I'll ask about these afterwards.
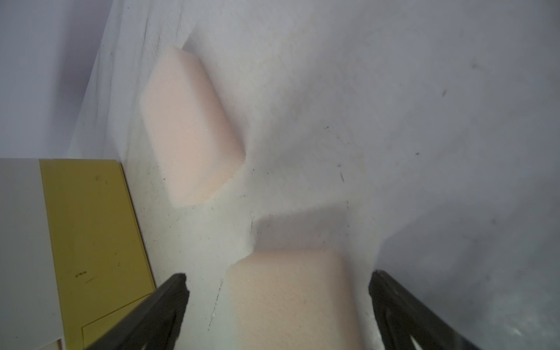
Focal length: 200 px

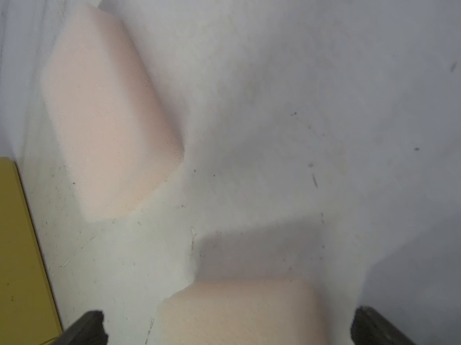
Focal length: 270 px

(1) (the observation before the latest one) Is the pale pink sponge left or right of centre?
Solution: left
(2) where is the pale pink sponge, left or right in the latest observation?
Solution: left
